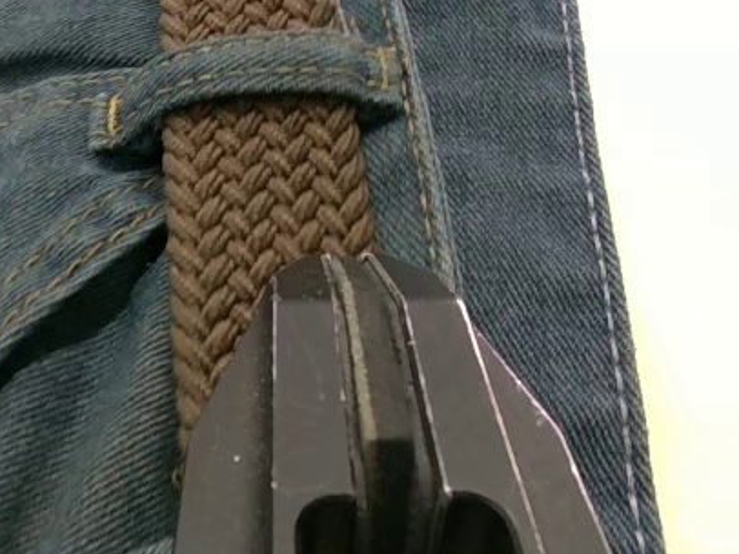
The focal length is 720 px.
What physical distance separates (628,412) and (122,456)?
0.216 feet

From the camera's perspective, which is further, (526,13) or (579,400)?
(526,13)

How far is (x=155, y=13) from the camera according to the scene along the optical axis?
0.437 feet

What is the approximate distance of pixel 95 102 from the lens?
120 millimetres

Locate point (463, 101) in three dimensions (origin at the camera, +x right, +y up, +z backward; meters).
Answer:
(0.015, 0.030, -0.123)

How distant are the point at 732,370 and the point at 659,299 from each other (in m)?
0.014

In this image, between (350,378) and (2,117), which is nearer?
(350,378)

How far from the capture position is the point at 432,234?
0.105 meters

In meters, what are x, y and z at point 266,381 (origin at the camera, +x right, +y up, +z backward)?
(-0.009, -0.009, -0.064)

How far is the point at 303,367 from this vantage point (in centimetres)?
6.4

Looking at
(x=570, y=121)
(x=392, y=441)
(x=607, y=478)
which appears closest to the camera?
(x=392, y=441)

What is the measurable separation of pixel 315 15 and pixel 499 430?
0.075 m

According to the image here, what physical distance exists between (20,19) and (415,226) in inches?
3.50

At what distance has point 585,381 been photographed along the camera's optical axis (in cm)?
10.0

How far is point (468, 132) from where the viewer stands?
4.75 inches

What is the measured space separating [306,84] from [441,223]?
2.8 centimetres

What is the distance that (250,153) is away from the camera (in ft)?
0.328

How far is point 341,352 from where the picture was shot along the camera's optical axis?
66 millimetres

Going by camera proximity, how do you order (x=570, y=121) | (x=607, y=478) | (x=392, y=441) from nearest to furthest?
(x=392, y=441), (x=607, y=478), (x=570, y=121)

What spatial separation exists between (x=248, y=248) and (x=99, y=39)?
6.4cm

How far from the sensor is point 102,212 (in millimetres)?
108

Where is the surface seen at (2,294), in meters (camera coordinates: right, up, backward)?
(-0.054, -0.003, -0.102)
